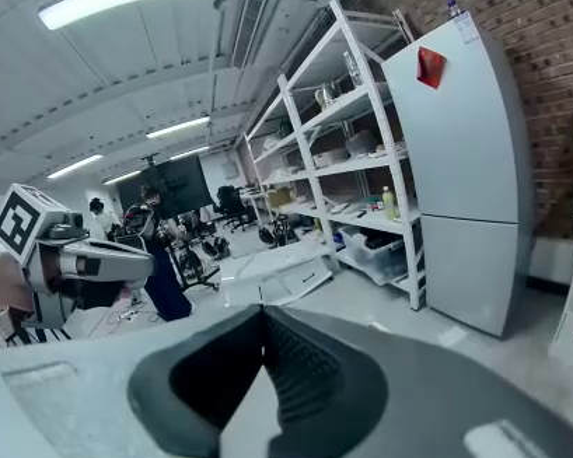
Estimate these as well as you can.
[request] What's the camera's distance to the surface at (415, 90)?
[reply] The surface at (415, 90) sits 32.2 in from the camera.
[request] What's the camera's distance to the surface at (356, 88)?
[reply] The surface at (356, 88) sits 41.6 in from the camera.
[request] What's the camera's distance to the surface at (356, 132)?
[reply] The surface at (356, 132) sits 79.3 in from the camera.
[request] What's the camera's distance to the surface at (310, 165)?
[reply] The surface at (310, 165) sits 75.8 in from the camera.
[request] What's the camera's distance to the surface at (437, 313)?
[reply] The surface at (437, 313) sits 48.2 in from the camera.
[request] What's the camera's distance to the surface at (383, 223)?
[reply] The surface at (383, 223) sits 54.3 in from the camera.
